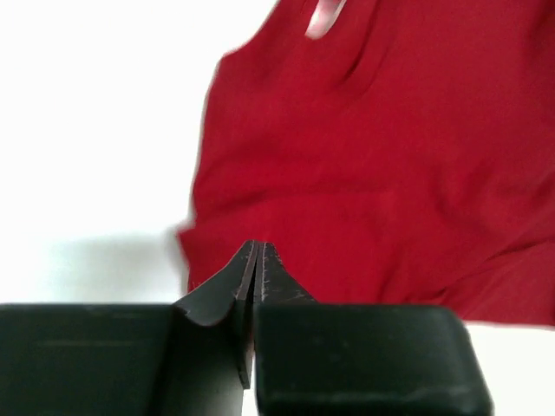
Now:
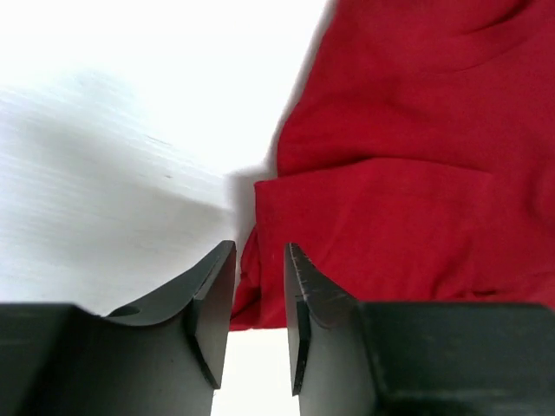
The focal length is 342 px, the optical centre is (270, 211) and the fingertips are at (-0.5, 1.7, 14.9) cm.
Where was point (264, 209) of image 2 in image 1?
[188, 253]
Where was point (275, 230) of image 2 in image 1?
[203, 269]
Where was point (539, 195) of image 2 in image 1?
[447, 200]
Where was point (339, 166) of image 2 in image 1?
[247, 209]
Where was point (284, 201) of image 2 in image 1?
[205, 244]
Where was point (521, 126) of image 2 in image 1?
[403, 147]
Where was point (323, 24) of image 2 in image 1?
[205, 108]
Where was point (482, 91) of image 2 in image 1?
[355, 126]
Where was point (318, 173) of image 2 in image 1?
[228, 217]
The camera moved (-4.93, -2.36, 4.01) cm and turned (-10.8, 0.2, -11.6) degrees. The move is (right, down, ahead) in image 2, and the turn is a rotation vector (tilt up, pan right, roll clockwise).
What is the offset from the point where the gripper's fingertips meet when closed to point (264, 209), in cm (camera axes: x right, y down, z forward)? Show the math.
In image 1: (188, 253)
Lens distortion: small
Without the rotation = (188, 253) rotated by (10.8, -0.2, 11.6) degrees = (187, 171)
Shift in x = 187 - 264 = -77 px
Pixels from centre = 187 - 270 = -83 px
Depth = (focal length * move right - pixels from centre * move ahead) / shift = (342 * (-4.93) - (-83) * 4.01) / (-77) = (-1686.06 - (-332.83)) / (-77) = -1353.23 / (-77) = 17.6 cm
Right of the camera = (x - centre x) * depth / focal length = (264 - 270) * 17.6 / 342 = -0.3 cm
Down from the camera = (y - centre y) * depth / focal length = (209 - 211) * 17.6 / 342 = -0.1 cm
Offset = (right, down, depth) - fingertips = (-0.3, -0.1, 17.6) - (-0.5, 1.7, 14.9) = (0.2, -1.8, 2.7) cm
Between the fingers? no
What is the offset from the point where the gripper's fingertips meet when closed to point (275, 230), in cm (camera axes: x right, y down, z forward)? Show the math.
In image 1: (203, 269)
Lens distortion: small
Without the rotation = (203, 269) rotated by (10.8, -0.2, 11.6) degrees = (199, 190)
Shift in x = 199 - 275 = -76 px
Pixels from centre = 199 - 270 = -71 px
Depth = (focal length * move right - pixels from centre * move ahead) / shift = (342 * (-4.93) - (-71) * 4.01) / (-76) = (-1686.06 - (-284.71)) / (-76) = -1401.35 / (-76) = 18.4 cm
Right of the camera = (x - centre x) * depth / focal length = (275 - 270) * 18.4 / 342 = 0.3 cm
Down from the camera = (y - centre y) * depth / focal length = (230 - 211) * 18.4 / 342 = 1.0 cm
Offset = (right, down, depth) - fingertips = (0.3, 1.0, 18.4) - (-0.5, 1.7, 14.9) = (0.8, -0.7, 3.5) cm
Between the fingers? no
